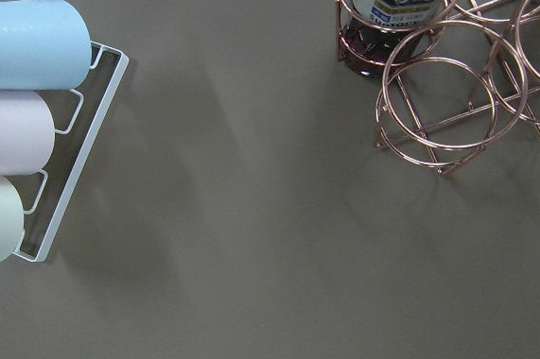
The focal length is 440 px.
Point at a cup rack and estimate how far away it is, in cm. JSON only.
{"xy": [412, 99], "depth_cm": 39.6}
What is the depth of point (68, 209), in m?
0.441
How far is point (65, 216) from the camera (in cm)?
44.0
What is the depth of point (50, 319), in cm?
42.4
